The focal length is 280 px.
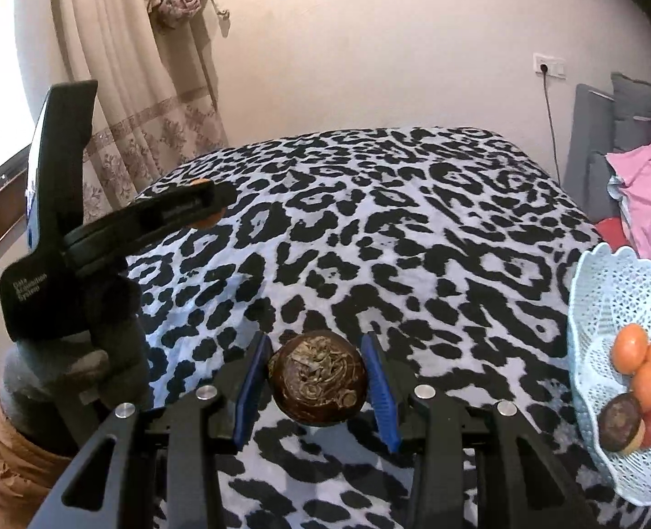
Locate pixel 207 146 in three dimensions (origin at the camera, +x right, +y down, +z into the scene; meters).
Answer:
(-0.567, -0.578, 1.186)

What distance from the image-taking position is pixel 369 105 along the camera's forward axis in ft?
3.383

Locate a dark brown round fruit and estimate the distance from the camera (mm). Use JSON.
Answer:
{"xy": [317, 384], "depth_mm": 95}

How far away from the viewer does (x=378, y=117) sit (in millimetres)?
1059

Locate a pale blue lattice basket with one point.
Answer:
[608,290]

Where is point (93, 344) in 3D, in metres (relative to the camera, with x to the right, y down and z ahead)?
(-0.114, 0.039, 0.099)

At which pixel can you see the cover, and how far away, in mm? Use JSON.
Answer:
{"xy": [407, 244], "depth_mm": 260}

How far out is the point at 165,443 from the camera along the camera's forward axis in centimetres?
5.8

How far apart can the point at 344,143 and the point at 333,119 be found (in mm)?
764

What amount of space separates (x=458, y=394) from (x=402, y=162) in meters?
0.330

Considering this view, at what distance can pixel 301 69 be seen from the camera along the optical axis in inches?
38.20

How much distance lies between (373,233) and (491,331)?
5.95 inches

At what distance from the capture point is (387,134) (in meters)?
0.467

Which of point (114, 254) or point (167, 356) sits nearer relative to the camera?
point (114, 254)

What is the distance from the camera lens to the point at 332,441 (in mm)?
149

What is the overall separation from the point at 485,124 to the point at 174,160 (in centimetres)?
129.0

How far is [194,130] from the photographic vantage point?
1112 mm

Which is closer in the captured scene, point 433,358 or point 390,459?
point 390,459

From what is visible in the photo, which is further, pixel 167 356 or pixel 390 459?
pixel 167 356

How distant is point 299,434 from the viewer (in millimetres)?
155
